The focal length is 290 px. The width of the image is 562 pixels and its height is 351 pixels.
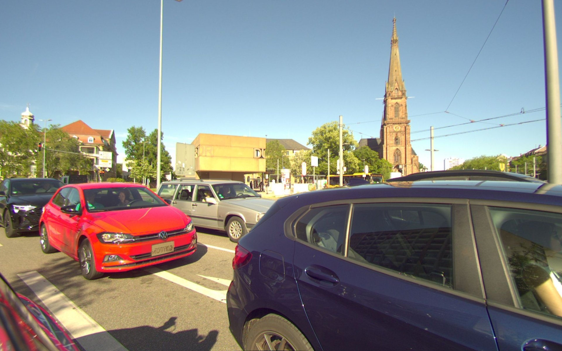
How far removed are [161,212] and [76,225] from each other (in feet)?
4.09

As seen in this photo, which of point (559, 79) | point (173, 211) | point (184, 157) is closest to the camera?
point (173, 211)

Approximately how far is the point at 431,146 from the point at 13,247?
3236 centimetres

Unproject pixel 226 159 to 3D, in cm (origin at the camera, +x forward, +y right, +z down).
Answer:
(3887, -661, -197)

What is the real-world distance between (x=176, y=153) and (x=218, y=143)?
24164 mm

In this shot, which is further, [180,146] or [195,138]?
[195,138]

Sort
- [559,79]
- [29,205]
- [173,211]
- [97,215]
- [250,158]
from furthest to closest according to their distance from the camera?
[250,158], [29,205], [559,79], [173,211], [97,215]

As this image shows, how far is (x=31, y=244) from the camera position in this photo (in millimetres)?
6966

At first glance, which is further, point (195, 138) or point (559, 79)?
point (195, 138)

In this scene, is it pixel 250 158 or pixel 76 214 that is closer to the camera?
pixel 76 214

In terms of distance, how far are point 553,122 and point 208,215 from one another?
323 inches

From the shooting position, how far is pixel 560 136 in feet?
21.3

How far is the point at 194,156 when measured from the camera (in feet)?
50.9

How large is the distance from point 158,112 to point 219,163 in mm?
22213

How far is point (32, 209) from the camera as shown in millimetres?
7790

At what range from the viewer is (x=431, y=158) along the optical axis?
29957mm

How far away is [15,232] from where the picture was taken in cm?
771

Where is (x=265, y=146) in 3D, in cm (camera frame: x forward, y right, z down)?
(4096, -163, -379)

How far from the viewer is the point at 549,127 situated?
6619 millimetres

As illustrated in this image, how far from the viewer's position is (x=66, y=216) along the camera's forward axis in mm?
5027

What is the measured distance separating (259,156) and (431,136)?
69.6ft

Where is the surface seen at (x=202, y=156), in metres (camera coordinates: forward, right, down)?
(37.68, -9.51, -2.29)

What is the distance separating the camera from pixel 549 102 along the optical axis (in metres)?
6.61
